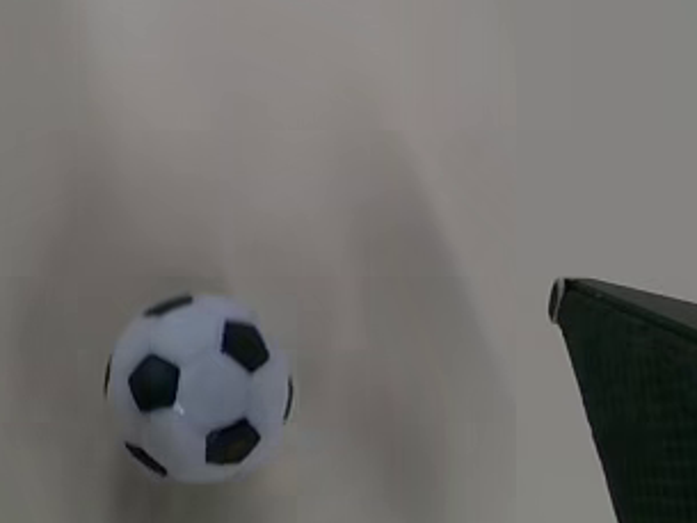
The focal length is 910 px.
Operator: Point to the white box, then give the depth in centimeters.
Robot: This image doesn't seem to have a white box in it.
